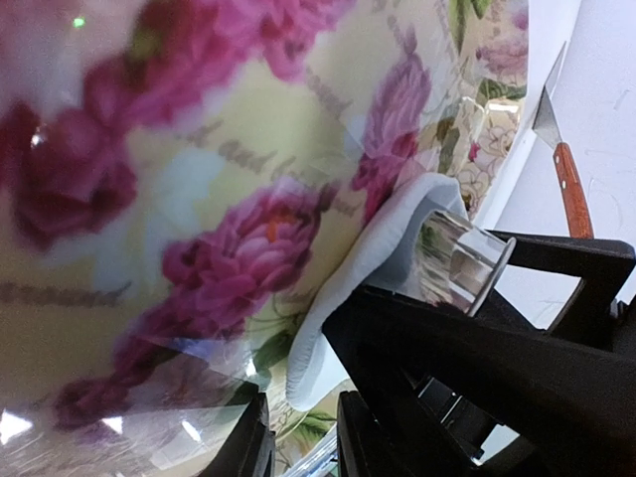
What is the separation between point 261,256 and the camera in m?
0.060

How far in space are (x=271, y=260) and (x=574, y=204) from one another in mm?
298

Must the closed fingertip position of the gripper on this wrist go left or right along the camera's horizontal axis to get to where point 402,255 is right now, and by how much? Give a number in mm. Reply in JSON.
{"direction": "right", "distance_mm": 25}

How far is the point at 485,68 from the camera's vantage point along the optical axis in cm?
9.8

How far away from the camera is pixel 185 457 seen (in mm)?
84

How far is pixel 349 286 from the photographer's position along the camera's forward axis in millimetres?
83

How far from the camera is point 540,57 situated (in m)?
0.197

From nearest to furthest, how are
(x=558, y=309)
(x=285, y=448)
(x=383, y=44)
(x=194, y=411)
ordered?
1. (x=383, y=44)
2. (x=194, y=411)
3. (x=285, y=448)
4. (x=558, y=309)

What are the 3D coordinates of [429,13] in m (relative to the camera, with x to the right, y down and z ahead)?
(0.025, -0.046, 0.058)

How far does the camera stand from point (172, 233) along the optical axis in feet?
0.139

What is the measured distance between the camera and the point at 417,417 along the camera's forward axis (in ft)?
0.247

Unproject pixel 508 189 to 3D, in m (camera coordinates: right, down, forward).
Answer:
(0.259, -0.056, 0.387)

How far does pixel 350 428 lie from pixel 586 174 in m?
0.540

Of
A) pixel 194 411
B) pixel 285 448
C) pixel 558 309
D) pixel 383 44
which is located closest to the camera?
pixel 383 44

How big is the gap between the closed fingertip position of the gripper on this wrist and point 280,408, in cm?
3.4

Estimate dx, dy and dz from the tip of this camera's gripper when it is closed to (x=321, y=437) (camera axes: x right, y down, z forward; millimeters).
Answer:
(6, 63, 73)

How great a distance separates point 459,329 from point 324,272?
0.115 feet

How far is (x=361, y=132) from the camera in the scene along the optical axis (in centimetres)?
6.3

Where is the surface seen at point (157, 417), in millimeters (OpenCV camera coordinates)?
(-34, 41, 63)

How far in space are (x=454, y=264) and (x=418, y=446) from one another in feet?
0.163

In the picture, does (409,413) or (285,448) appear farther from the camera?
(285,448)

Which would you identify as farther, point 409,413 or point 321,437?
point 321,437

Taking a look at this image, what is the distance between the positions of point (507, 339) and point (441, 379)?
1.6 centimetres

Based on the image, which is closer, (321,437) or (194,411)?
(194,411)

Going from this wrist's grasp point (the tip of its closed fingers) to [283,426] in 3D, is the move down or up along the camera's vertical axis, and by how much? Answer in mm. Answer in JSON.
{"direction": "down", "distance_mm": 40}

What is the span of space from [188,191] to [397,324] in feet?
0.179

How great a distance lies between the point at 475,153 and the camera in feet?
0.432
